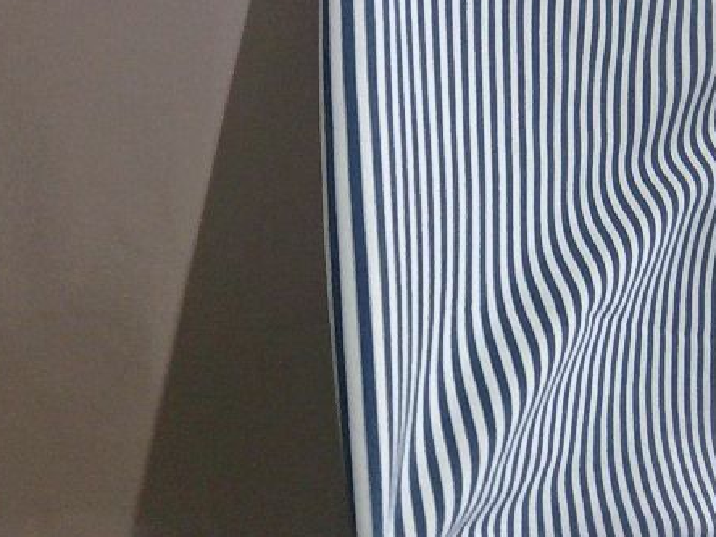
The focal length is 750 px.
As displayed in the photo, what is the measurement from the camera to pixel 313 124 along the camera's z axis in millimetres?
219

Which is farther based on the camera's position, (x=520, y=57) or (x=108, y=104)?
(x=520, y=57)

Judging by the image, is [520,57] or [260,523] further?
[520,57]

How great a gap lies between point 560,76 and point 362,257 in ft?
0.32

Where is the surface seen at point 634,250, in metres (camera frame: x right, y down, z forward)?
(0.087, -0.006, 0.240)

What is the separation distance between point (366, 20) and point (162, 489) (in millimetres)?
135

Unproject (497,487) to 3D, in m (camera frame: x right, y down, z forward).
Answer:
(0.038, 0.060, 0.211)

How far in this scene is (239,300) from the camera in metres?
0.21

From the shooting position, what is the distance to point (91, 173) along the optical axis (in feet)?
0.63

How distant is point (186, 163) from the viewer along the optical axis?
202mm

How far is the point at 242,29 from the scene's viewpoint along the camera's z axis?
211mm

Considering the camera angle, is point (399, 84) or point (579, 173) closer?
point (399, 84)

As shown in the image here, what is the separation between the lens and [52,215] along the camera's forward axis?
188 mm

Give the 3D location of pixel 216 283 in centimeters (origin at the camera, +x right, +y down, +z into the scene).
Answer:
(-3.9, 0.4, 20.5)

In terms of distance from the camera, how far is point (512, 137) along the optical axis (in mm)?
226

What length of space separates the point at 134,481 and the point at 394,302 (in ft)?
0.27

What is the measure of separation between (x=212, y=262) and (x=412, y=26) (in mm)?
86

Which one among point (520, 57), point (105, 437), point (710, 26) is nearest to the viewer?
point (105, 437)

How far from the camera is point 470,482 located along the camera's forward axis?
20.4cm

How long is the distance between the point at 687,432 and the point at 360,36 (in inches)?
6.47

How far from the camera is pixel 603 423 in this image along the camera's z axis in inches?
9.32

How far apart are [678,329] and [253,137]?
0.15 metres

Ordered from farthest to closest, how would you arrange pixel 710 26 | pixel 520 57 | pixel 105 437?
pixel 710 26
pixel 520 57
pixel 105 437
